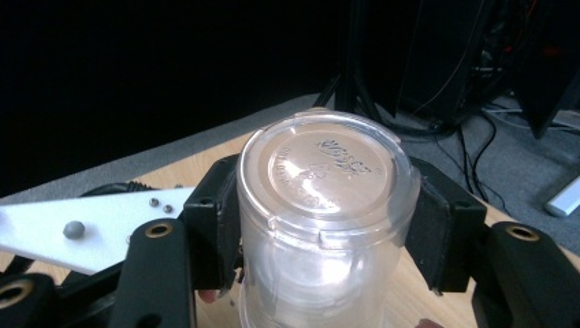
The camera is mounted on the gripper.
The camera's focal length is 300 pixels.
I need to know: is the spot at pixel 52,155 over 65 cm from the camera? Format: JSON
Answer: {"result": true}
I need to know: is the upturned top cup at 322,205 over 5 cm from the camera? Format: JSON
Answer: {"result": true}
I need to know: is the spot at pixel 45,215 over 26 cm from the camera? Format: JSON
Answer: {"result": false}
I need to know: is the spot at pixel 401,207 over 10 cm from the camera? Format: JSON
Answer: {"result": false}
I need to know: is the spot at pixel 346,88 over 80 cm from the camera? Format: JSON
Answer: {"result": true}
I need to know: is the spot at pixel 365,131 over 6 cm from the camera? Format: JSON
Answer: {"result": true}
